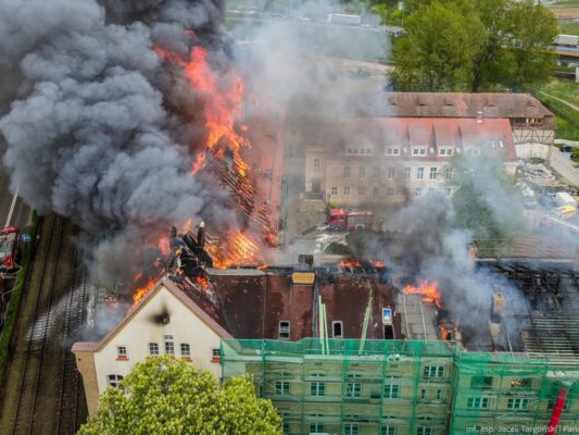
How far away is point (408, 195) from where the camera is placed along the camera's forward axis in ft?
181

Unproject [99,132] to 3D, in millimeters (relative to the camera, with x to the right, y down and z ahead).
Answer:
(-9934, -4456, 36963)

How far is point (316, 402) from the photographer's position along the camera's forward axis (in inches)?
1128

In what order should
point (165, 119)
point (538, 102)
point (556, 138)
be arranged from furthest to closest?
1. point (556, 138)
2. point (538, 102)
3. point (165, 119)

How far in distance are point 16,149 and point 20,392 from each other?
41.4 ft

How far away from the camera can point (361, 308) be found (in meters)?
29.8

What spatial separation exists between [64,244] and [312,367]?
27.2 meters

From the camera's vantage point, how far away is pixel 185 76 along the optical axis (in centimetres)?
4636

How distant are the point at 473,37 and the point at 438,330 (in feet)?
175

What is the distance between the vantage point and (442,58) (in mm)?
75052

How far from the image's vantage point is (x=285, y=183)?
5425 cm

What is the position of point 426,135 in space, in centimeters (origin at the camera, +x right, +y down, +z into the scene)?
(1079, -647, 5595)

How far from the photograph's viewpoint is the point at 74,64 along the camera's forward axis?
126ft

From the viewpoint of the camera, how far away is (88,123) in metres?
37.0

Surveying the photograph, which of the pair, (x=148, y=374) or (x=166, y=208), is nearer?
(x=148, y=374)

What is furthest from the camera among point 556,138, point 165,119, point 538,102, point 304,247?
point 556,138

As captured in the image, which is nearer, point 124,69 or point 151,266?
point 151,266

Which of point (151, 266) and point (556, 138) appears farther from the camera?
point (556, 138)

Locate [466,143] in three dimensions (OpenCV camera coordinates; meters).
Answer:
(13.75, -5.78, 55.13)

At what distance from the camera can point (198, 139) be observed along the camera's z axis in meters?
46.1

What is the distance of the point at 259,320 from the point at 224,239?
23.2ft

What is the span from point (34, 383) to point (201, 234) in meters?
12.8

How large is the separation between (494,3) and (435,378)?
62.0m
